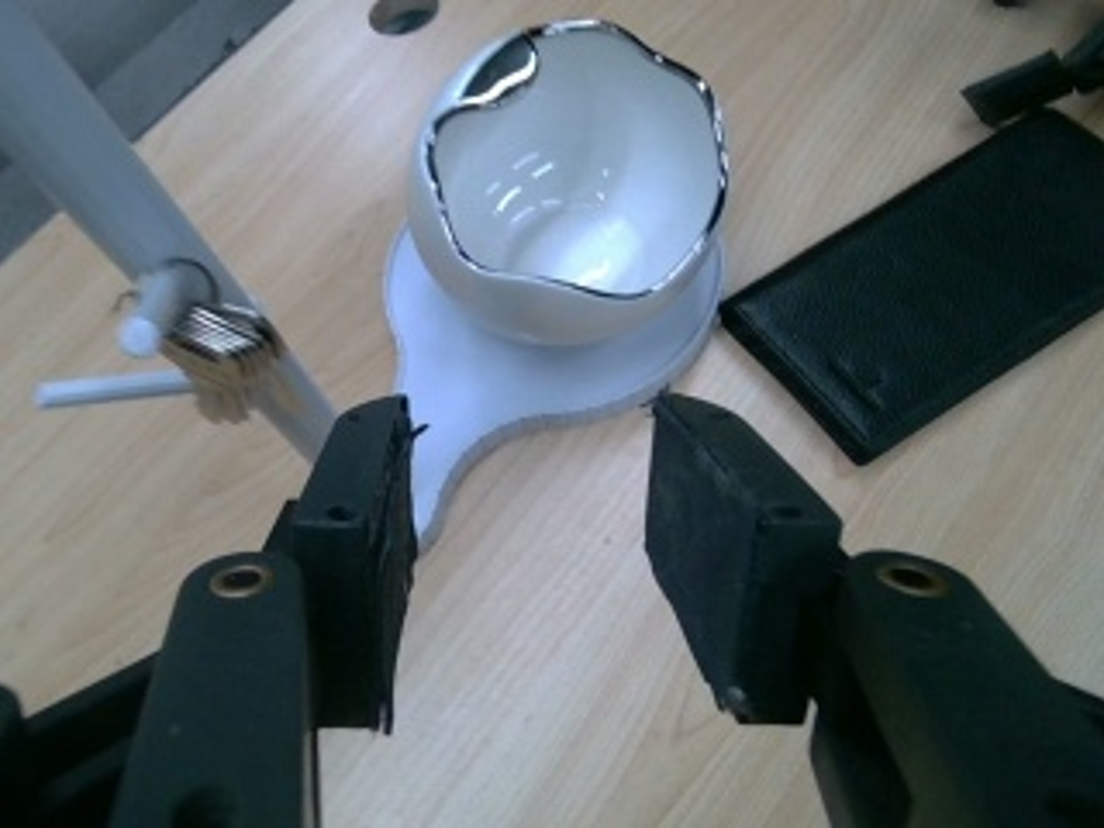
Input: Quick one: is the white bowl under 7.2cm wide? Write 1 for yes and 0 for no.
Output: 0
Input: From where this photo was taken, how far away is the wallet, in cm? Leave out the unit.
Output: 32.5
Input: Estimate the distance between the camera and the white bowl. I need it in cm. Leave out the unit.
Output: 37.2
